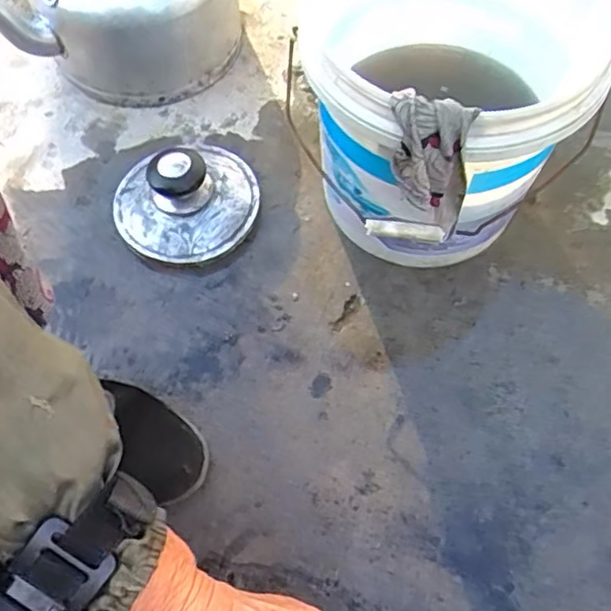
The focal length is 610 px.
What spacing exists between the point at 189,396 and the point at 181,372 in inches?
0.84

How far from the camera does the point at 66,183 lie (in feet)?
2.02

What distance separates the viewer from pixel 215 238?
554 mm

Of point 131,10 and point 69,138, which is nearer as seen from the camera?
point 131,10

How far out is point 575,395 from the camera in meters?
0.50

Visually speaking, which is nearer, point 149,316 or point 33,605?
point 33,605

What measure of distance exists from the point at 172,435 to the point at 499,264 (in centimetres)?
32.3

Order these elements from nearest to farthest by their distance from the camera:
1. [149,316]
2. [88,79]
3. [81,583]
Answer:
[81,583] → [149,316] → [88,79]

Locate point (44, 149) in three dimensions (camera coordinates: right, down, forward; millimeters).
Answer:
(-268, -160, 630)

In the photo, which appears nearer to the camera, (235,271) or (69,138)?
(235,271)

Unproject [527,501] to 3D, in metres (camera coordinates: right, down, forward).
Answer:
(0.169, 0.150, 0.468)

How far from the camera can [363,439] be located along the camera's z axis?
490 millimetres

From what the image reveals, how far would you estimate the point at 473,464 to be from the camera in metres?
0.48

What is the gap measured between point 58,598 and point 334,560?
242mm

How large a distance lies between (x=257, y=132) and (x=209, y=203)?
0.400ft

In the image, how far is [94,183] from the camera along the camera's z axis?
61.4cm

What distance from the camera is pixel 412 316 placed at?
53.8 cm

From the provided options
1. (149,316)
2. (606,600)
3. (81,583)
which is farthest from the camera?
(149,316)

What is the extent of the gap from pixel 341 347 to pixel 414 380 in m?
0.07

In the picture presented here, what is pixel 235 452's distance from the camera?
0.49 m

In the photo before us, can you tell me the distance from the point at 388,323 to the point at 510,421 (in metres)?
0.13

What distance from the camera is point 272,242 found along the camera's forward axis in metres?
0.58

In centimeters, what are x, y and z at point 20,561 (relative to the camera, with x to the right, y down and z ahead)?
(-11.8, 10.6, 25.4)
